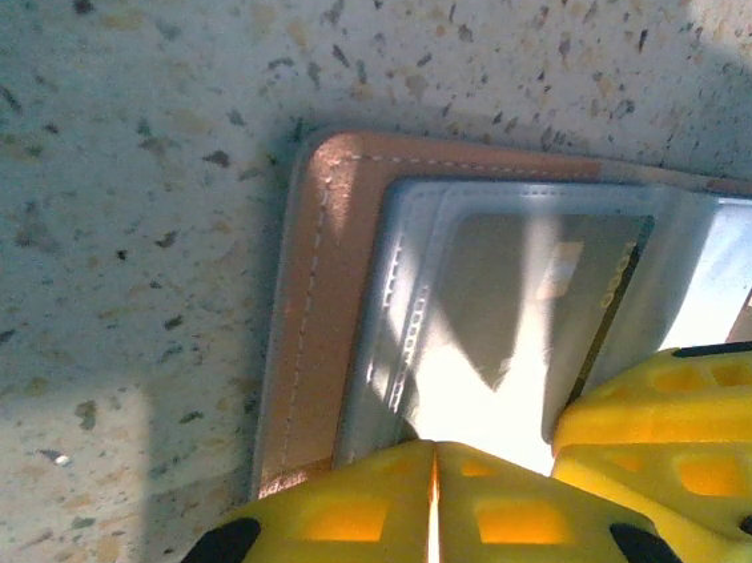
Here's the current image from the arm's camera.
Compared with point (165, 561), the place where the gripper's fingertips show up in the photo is higher.
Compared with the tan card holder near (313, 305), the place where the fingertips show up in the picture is lower.
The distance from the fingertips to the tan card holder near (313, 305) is 4.2 cm.
